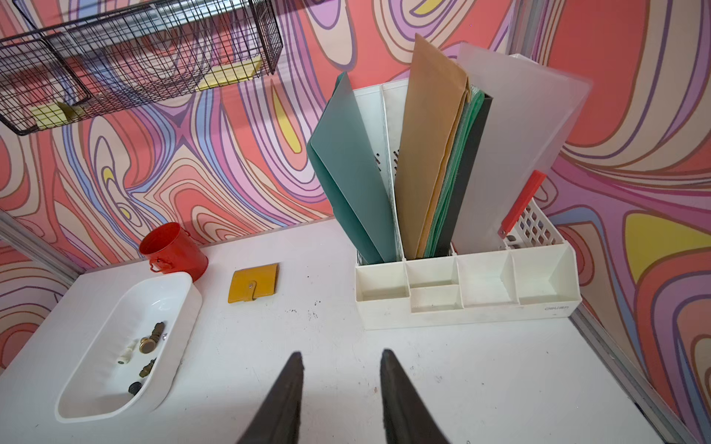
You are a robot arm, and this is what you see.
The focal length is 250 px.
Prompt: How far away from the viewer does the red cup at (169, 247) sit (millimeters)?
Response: 548 mm or so.

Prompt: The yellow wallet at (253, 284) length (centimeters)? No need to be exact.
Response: About 11 cm, I think.

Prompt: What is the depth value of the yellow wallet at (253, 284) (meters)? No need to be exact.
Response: Looks like 0.55 m.

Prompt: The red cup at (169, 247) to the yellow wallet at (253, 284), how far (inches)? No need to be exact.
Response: Approximately 8 in.

